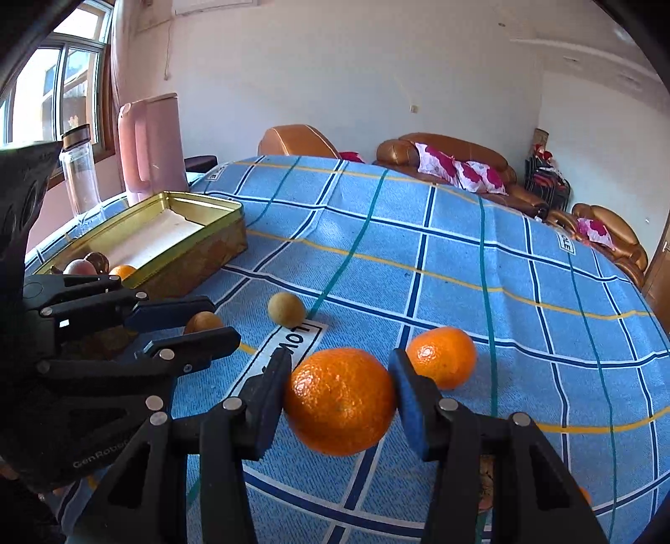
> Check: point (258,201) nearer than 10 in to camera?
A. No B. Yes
A
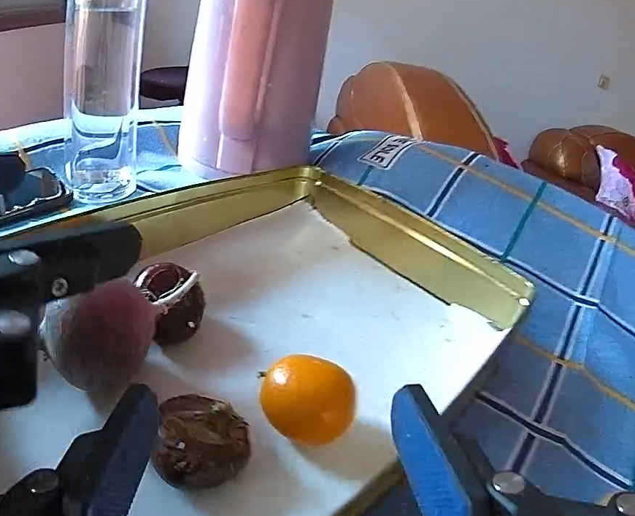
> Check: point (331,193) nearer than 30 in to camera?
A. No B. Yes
B
